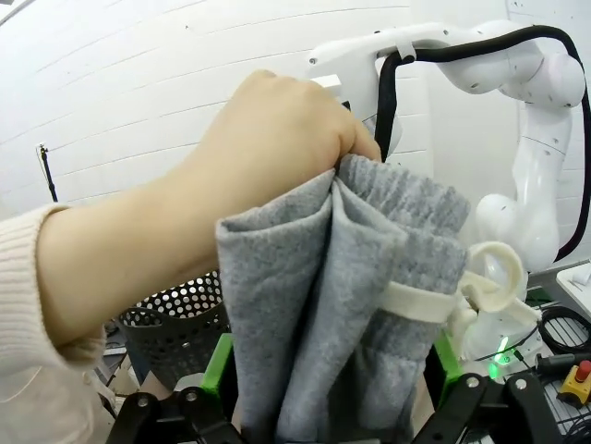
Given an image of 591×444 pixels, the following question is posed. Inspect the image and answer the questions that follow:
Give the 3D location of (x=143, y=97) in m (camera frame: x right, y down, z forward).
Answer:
(-0.836, -0.716, 1.636)

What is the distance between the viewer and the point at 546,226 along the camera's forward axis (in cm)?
50.2

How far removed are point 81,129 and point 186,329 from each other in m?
1.802

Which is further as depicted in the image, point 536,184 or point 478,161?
point 478,161

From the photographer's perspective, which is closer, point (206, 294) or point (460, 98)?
point (206, 294)

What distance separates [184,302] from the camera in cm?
71.2

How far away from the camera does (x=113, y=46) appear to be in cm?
151.8

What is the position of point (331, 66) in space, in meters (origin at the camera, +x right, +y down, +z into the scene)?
(0.046, -0.195, 0.375)

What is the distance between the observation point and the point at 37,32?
1.434 meters

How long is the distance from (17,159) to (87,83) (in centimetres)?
85.1

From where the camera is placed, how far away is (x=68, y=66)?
1.542 m

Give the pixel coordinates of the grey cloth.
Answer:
[323,278]

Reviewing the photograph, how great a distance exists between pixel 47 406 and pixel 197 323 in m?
0.319

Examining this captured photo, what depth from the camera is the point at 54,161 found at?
1768 mm

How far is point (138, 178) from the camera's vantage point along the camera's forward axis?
5.883 feet

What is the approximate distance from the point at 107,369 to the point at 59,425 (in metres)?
1.628

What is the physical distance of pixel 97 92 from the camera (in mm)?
1617

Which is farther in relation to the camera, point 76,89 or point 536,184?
point 76,89
